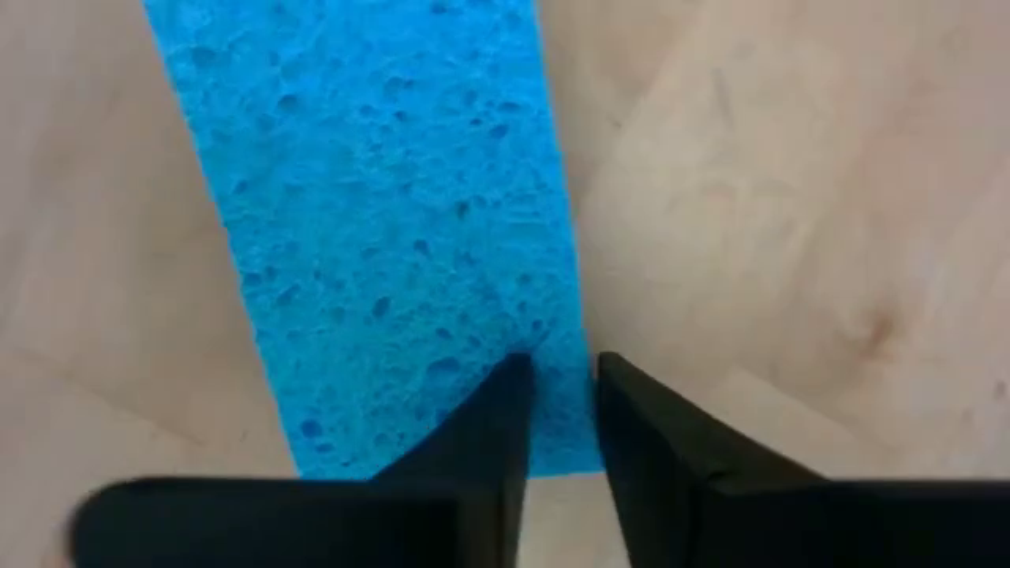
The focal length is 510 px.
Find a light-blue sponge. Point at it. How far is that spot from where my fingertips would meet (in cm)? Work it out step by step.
Where the fingertips would meet: pixel (556, 372), depth ≈ 10.9 cm
Light-blue sponge: pixel (366, 109), depth ≈ 9.8 cm
Forward = object depth − fingertip depth = 9.8 − 10.9 = -1.1 cm
Right of the fingertips ≈ -3.8 cm
Down from the fingertips ≈ -5.3 cm
Total distance = √(forward² + right² + down²) = √((-1.1)² + (-3.8)² + (-5.3)²) = 6.6 cm
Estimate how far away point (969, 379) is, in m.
0.116
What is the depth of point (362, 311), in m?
0.104
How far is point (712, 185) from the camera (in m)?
0.102
